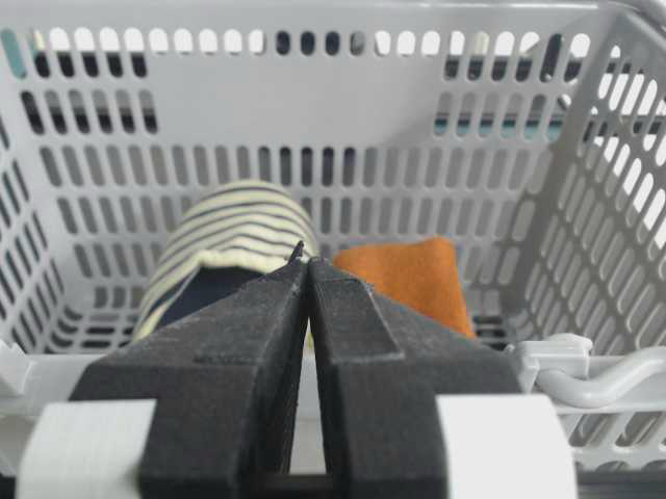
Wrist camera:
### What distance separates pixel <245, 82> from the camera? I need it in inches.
17

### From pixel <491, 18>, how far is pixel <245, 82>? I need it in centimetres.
15

